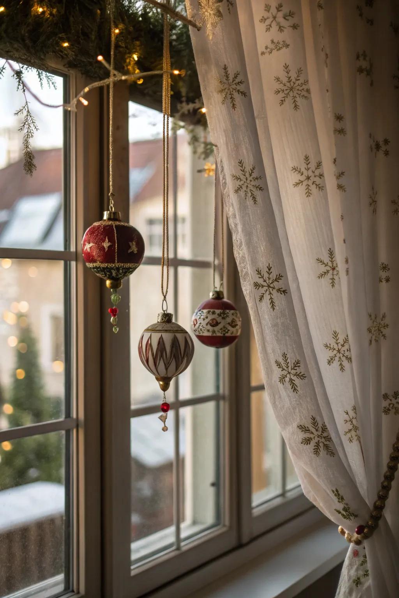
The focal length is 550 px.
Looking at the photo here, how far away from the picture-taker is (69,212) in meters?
1.30

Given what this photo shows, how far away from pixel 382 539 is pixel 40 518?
29.9 inches

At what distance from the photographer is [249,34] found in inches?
45.9

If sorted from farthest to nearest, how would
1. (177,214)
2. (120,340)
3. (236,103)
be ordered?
(177,214) → (120,340) → (236,103)

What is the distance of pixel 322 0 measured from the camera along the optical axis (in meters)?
1.25

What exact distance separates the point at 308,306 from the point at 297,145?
0.34 metres

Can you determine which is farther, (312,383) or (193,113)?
(193,113)

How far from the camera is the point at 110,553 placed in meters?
1.31

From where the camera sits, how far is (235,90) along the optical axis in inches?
44.8

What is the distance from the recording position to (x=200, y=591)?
5.01ft

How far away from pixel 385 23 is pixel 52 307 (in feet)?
3.52

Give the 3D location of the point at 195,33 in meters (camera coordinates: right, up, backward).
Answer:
(-0.01, 0.55, -1.14)

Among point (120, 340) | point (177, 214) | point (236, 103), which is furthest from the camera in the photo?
point (177, 214)

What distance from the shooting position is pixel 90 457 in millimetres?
1303

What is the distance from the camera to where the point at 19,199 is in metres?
1.20

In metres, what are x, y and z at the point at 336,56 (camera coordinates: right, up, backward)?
(0.31, 0.55, -1.26)

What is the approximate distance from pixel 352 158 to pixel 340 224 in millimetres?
163

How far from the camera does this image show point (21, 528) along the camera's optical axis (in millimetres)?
1217

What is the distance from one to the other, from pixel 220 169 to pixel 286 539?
1.37m

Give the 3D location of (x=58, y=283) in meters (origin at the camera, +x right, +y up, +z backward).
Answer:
(-0.33, 0.04, -1.29)

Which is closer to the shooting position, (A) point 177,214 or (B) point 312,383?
(B) point 312,383

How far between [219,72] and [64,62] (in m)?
0.34

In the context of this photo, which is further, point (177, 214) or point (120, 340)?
point (177, 214)
